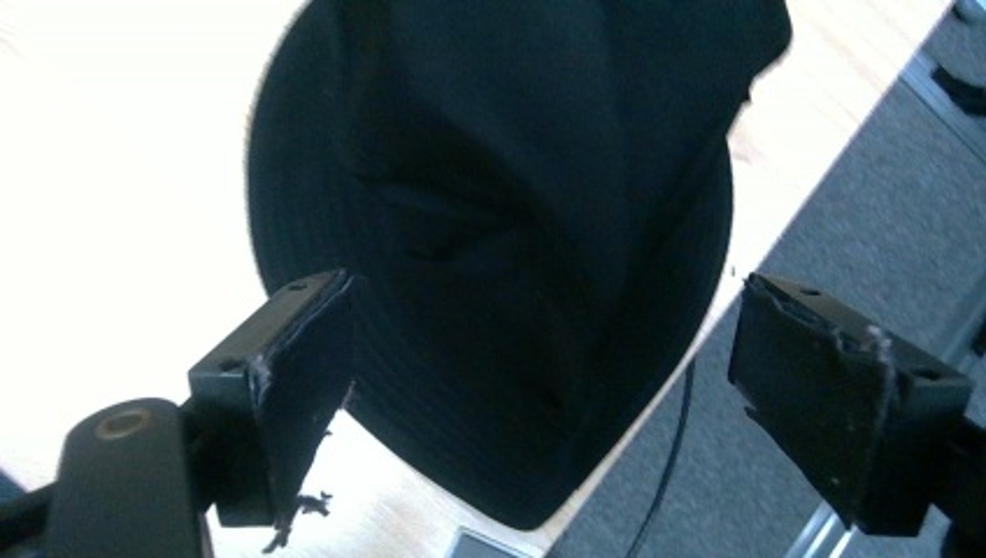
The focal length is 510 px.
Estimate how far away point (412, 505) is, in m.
0.238
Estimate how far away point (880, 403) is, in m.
0.064
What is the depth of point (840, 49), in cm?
30.3
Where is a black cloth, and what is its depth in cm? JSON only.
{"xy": [491, 154], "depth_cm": 23.8}
